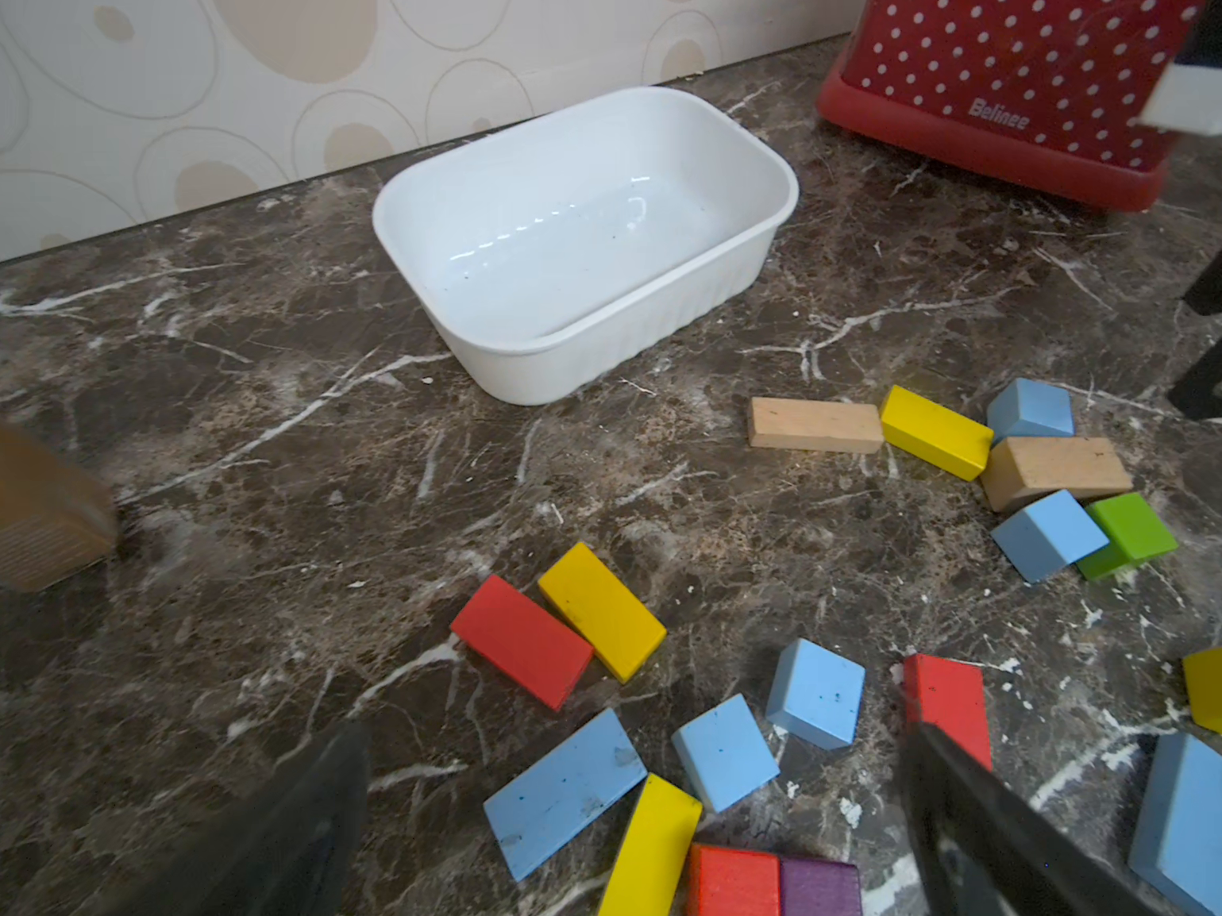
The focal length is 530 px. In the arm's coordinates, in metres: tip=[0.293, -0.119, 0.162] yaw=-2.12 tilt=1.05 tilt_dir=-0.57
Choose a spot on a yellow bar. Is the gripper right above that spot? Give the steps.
Yellow bar: at (653, 854)
Spot straight below the gripper: (623, 789)
Error right in the picture ≈ 0.012 m
Error up in the picture ≈ -0.020 m
Picture right, in the arm's axes = (cos(yaw), sin(yaw)) = (cos(-2.12), sin(-2.12)) = (-0.522, -0.853)
Picture up, in the arm's axes = (-sin(yaw), cos(yaw)) = (0.853, -0.522)
Move = error right × picture right + error up × picture up = 0.012 × (-0.522, -0.853) + (-0.020) × (0.853, -0.522) = (-0.023, 0.000) m
New position = tip + move = (0.293, -0.119) + (-0.023, 0.000) = (0.270, -0.119) m
Distance to move = √((-0.023)² + 0.000²) = 0.023 m
Lined up (within 0.02 m)? 0.023 ≥ 0.02, so no
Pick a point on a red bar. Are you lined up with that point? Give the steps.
Red bar: at (505, 625)
Spot straight below the gripper: (623, 789)
Error right in the picture ≈ -0.054 m
Error up in the picture ≈ 0.060 m
Picture right, in the arm's axes = (cos(yaw), sin(yaw)) = (cos(-2.12), sin(-2.12)) = (-0.522, -0.853)
Picture up, in the arm's axes = (-sin(yaw), cos(yaw)) = (0.853, -0.522)
Move = error right × picture right + error up × picture up = -0.054 × (-0.522, -0.853) + 0.060 × (0.853, -0.522) = (0.079, 0.015) m
New position = tip + move = (0.293, -0.119) + (0.079, 0.015) = (0.372, -0.104) m
Distance to move = √(0.079² + 0.015²) = 0.080 m
Lined up (within 0.02 m)? 0.080 ≥ 0.02, so no
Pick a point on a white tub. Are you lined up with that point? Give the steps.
White tub: at (568, 236)
Spot straight below the gripper: (623, 789)
Error right in the picture ≈ -0.044 m
Error up in the picture ≈ 0.326 m
Picture right, in the arm's axes = (cos(yaw), sin(yaw)) = (cos(-2.12), sin(-2.12)) = (-0.522, -0.853)
Picture up, in the arm's axes = (-sin(yaw), cos(yaw)) = (0.853, -0.522)
Move = error right × picture right + error up × picture up = -0.044 × (-0.522, -0.853) + 0.326 × (0.853, -0.522) = (0.301, -0.133) m
New position = tip + move = (0.293, -0.119) + (0.301, -0.133) = (0.594, -0.252) m
Distance to move = √(0.301² + (-0.133)²) = 0.329 m
Lined up (within 0.02 m)? 0.329 ≥ 0.02, so no
